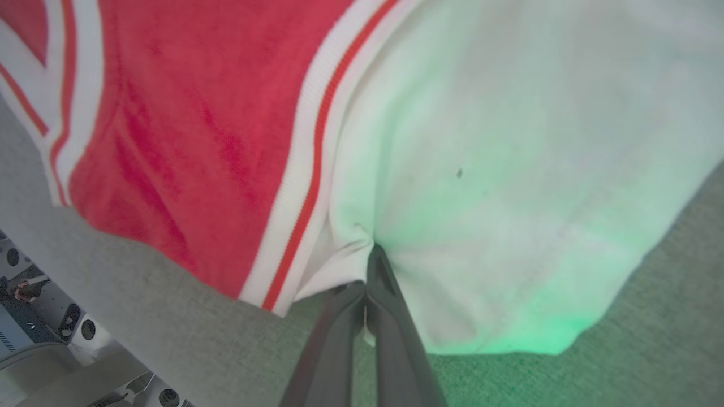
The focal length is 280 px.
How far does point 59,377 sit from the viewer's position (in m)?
0.258

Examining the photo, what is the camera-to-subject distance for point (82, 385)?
0.853 feet
